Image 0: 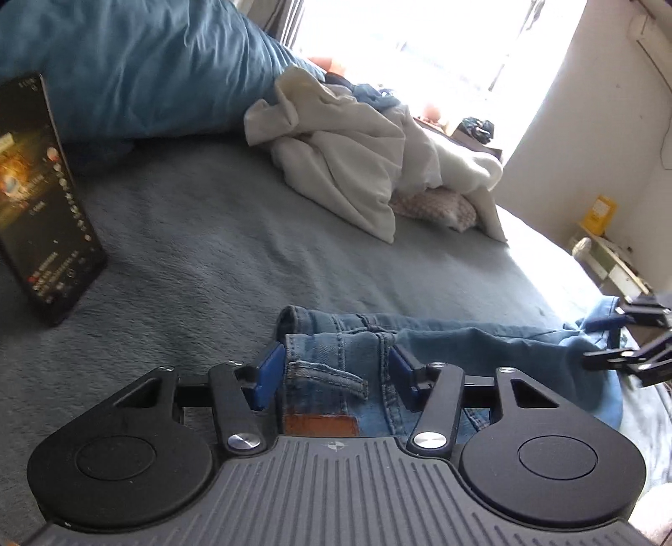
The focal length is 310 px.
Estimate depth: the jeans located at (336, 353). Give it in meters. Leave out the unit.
0.162
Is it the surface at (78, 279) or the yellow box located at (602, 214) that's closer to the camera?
surface at (78, 279)
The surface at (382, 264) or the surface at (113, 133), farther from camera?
surface at (382, 264)
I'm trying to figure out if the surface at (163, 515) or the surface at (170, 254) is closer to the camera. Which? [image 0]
surface at (163, 515)
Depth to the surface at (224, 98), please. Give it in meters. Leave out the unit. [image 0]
0.360
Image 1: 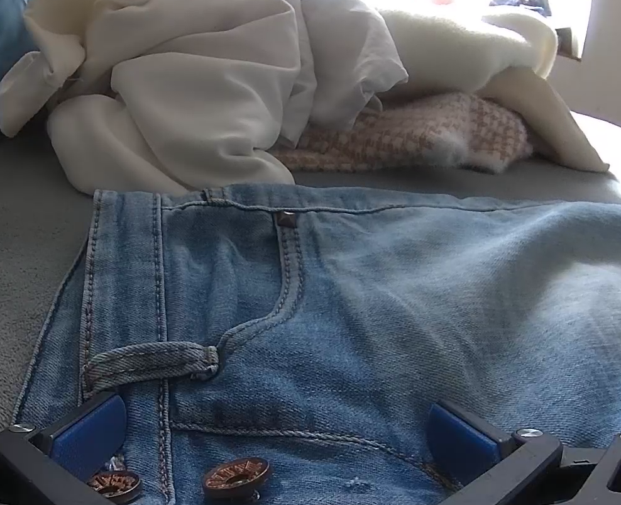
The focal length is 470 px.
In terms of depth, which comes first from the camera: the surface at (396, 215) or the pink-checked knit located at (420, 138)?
surface at (396, 215)
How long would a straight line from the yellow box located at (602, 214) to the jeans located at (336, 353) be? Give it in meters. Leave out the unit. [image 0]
2.235
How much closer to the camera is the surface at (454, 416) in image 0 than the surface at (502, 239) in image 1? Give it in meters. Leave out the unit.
0.148
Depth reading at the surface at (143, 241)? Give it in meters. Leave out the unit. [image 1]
0.200
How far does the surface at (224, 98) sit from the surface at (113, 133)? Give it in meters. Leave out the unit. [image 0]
0.181
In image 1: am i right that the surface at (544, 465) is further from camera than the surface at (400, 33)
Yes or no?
no
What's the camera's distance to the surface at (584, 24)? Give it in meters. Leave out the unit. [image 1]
1.374
